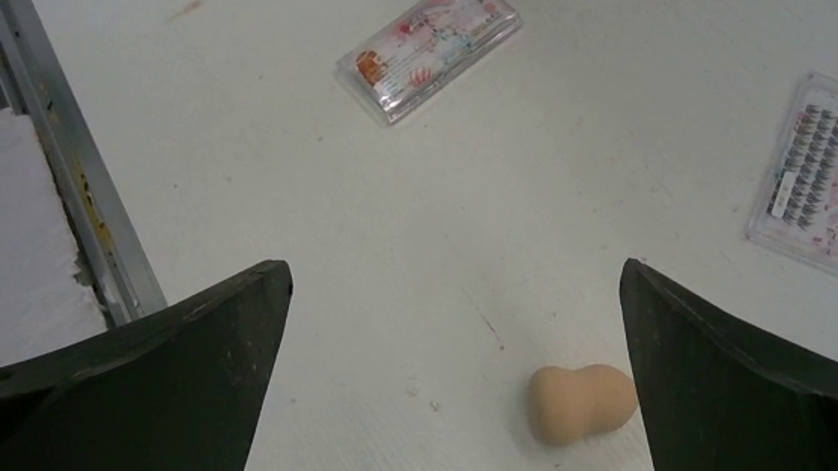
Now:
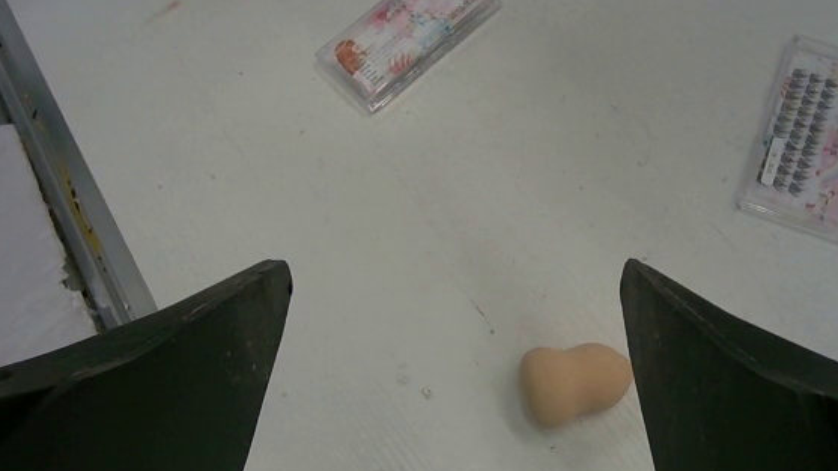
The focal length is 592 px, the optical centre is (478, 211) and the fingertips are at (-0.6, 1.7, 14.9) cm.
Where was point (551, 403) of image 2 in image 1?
[558, 422]
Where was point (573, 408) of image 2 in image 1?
[580, 428]
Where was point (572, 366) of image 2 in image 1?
[580, 386]
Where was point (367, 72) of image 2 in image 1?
[388, 84]
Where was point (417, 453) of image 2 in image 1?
[423, 465]
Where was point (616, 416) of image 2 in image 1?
[621, 437]
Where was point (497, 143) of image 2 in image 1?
[513, 161]
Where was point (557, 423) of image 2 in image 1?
[563, 442]
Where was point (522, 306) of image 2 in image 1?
[532, 324]
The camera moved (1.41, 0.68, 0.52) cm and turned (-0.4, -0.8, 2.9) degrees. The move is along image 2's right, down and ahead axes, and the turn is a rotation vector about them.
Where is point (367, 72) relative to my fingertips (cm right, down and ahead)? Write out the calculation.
Match in image 1: (388, 84)
Lens distortion: small
With the camera's turn undone = (388, 84) rotated by (0.4, 0.8, -2.9) degrees = (390, 84)
Disparity in x = 390 − 367 = 23 px
Pixels from centre = 390 − 478 = -88 px
Depth = (focal length × move right − pixels from centre × move ahead) ÷ disparity = (592 × 1.41 − (-88) × 0.52) ÷ 23 = (834.72 − (-45.76)) ÷ 23 = 880.48 ÷ 23 = 38.3 cm
Right of the camera = (x − centre x) × depth ÷ focal length = (367 − 478) × 38.3 ÷ 592 = -7.2 cm
Down from the camera = (y − centre y) × depth ÷ focal length = (72 − 211) × 38.3 ÷ 592 = -9.0 cm
Offset = (right, down, depth) − fingertips = (-7.2, -9.0, 38.3) − (-0.6, 1.7, 14.9) = (-6.6, -10.7, 23.4) cm
Between the fingers? no
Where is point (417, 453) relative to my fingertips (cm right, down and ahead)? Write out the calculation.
Match in image 1: (423, 465)
Lens distortion: small
With the camera's turn undone = (423, 465) rotated by (0.4, 0.8, -2.9) degrees = (444, 462)
Disparity in x = 444 − 417 = 27 px
Pixels from centre = 444 − 478 = -34 px
Depth = (focal length × move right − pixels from centre × move ahead) ÷ disparity = (592 × 1.41 − (-34) × 0.52) ÷ 27 = (834.72 − (-17.68)) ÷ 27 = 852.4 ÷ 27 = 31.6 cm
Right of the camera = (x − centre x) × depth ÷ focal length = (417 − 478) × 31.6 ÷ 592 = -3.3 cm
Down from the camera = (y − centre y) × depth ÷ focal length = (453 − 211) × 31.6 ÷ 592 = 12.9 cm
Offset = (right, down, depth) − fingertips = (-3.3, 12.9, 31.6) − (-0.6, 1.7, 14.9) = (-2.7, 11.2, 16.7) cm
Between the fingers? no
